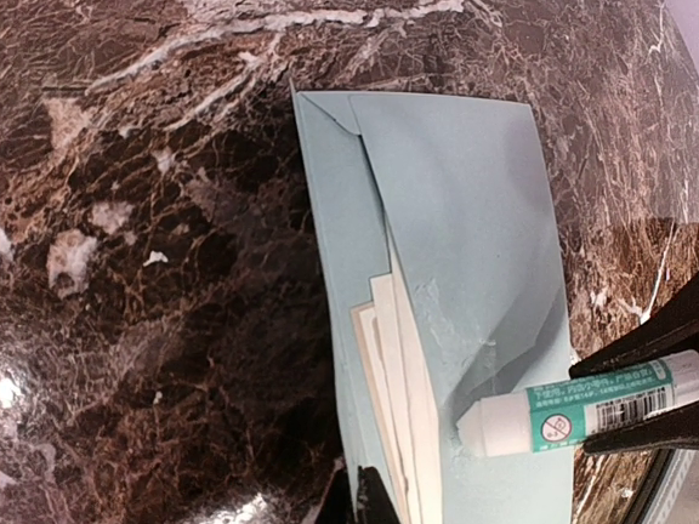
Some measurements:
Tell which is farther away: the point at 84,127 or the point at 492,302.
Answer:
The point at 492,302.
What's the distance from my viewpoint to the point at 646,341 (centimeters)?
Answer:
Around 10.5 cm.
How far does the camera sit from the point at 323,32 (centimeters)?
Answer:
Around 12.1 cm.
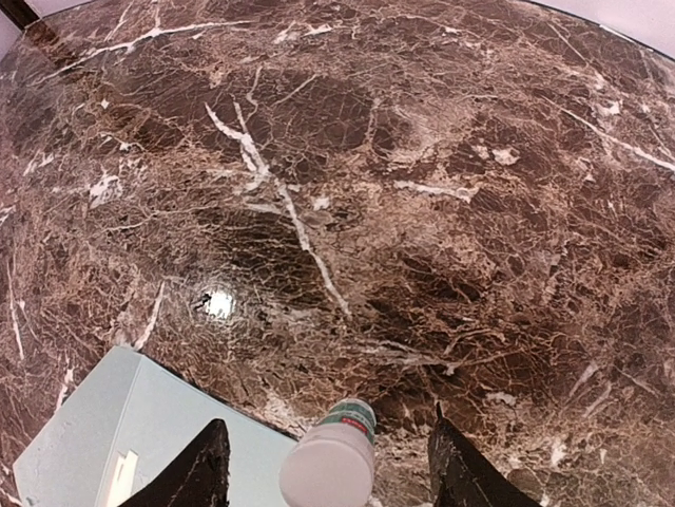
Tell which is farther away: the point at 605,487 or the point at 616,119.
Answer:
The point at 616,119.
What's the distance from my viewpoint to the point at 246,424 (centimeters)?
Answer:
Around 16.4 cm.
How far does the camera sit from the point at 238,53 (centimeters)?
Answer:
Around 23.4 cm.
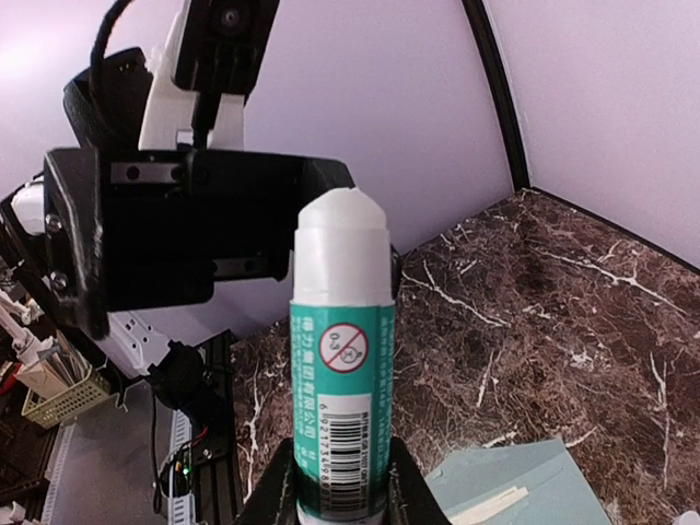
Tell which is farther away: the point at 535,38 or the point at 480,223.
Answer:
The point at 480,223.
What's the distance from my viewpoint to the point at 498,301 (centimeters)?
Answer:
Around 52.2 cm.
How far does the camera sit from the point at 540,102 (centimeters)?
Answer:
Around 59.2 cm.
